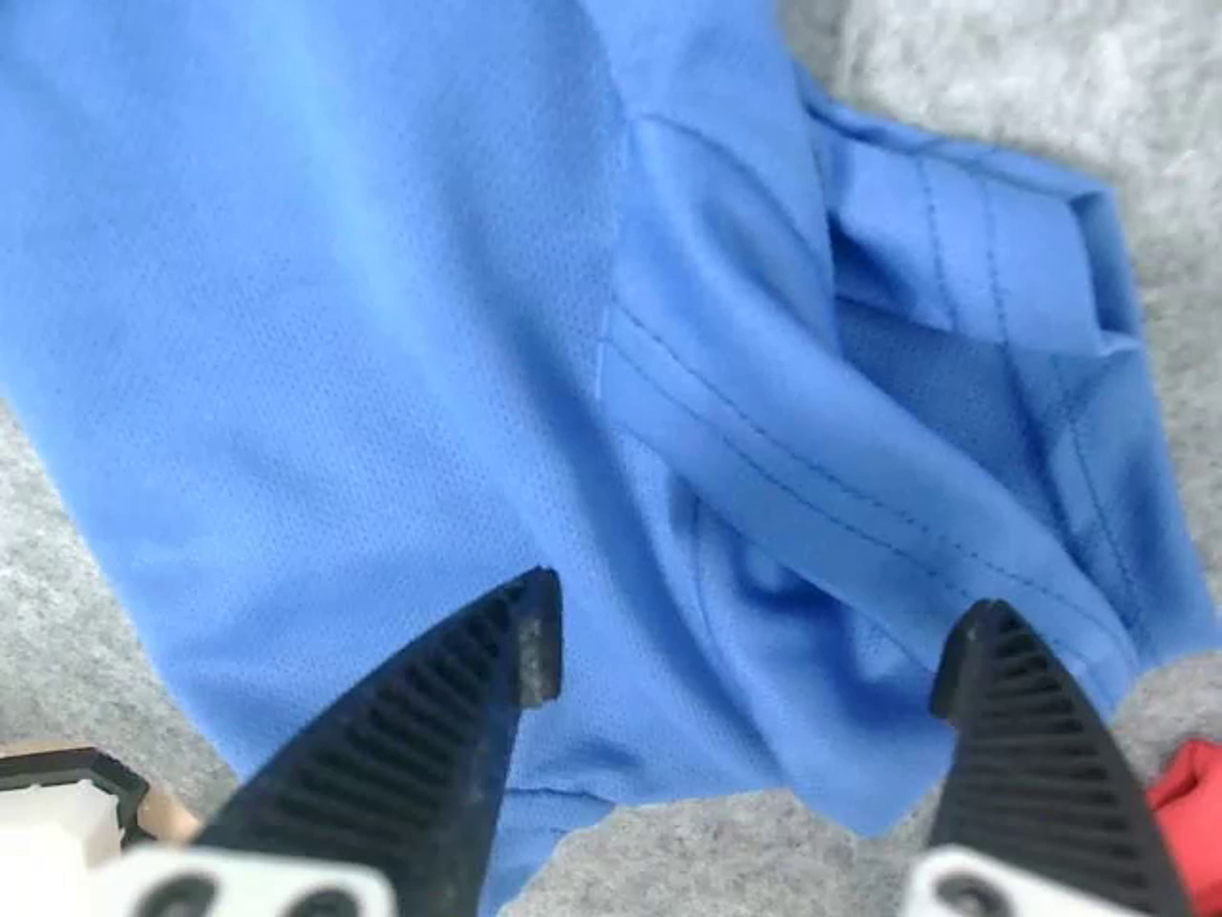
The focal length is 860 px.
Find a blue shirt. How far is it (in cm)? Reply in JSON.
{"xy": [384, 344], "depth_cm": 14.7}
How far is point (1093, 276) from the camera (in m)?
0.121
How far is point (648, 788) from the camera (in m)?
0.178
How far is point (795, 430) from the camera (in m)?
0.118
